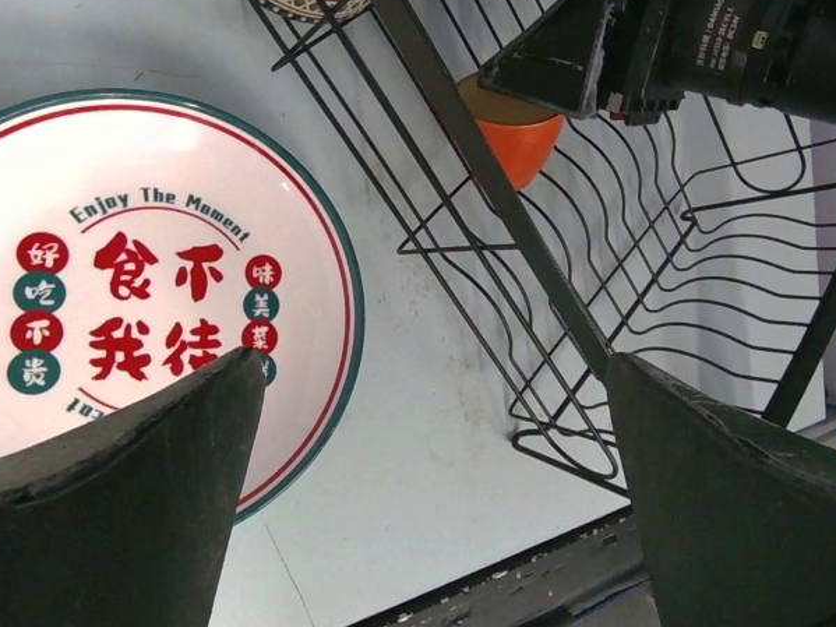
Which thirds line would the rack seen at column 663, row 256 have to cross the centre of the frame to reach: left or right?
Left.
If this image were spun half a turn, would the gripper appear right of the orange cup seen at column 519, row 124?
Yes.
Rotate the picture 90 degrees anticlockwise: which edge, bottom or top, is the plate seen at column 108, row 242 now closer to?
Bottom.
